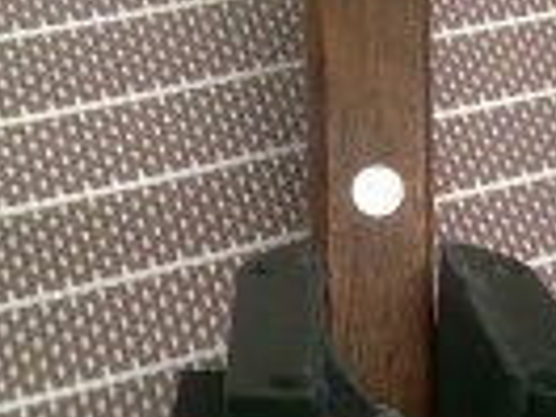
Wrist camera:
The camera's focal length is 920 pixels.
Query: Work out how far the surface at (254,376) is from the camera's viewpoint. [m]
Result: About 0.08 meters.
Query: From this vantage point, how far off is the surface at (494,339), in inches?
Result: About 3 inches.
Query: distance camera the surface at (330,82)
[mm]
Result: About 102 millimeters.
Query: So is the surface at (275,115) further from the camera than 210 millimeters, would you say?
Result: Nope.
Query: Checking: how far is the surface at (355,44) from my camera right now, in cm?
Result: About 10 centimeters.
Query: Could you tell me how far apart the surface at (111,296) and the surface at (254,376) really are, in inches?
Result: About 2 inches.
